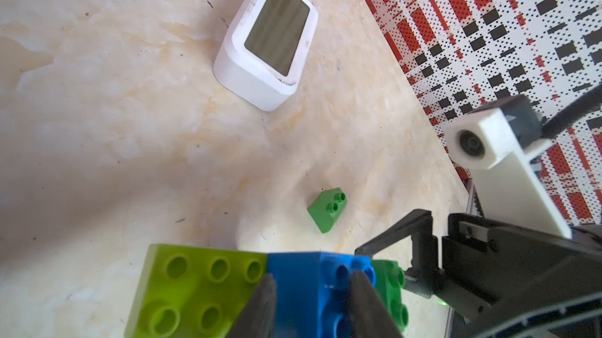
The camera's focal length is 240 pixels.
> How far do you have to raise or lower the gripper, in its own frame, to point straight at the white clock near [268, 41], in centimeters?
7.0cm up
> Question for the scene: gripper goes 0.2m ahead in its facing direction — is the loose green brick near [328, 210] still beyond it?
No
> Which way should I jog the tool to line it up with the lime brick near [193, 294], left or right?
Left
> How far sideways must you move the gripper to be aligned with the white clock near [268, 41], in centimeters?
4.0cm to the left
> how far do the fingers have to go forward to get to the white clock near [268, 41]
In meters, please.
Around 0.185m
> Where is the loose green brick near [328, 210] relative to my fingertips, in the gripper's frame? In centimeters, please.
1.8cm to the right, 7.3cm down and 12.8cm forward
